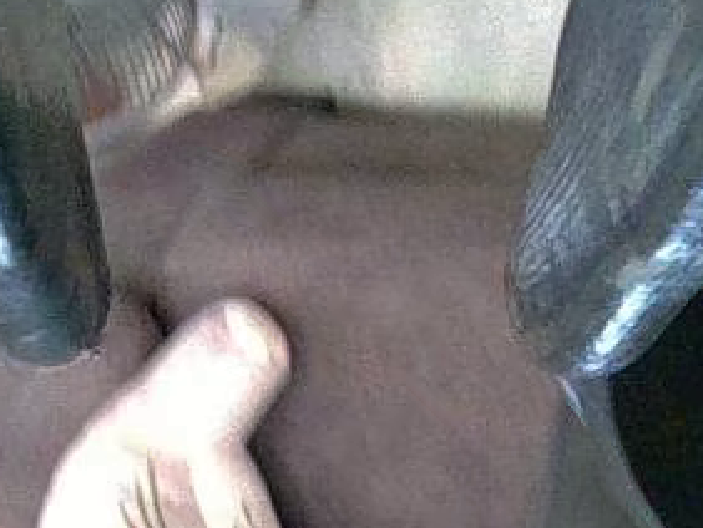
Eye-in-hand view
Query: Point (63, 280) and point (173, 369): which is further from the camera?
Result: Point (173, 369).
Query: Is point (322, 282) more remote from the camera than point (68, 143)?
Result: Yes.
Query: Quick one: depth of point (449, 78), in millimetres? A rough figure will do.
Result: 1050 mm.
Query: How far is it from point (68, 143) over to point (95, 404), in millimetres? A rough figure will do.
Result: 758 mm.
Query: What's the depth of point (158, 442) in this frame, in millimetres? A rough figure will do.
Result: 773 mm.
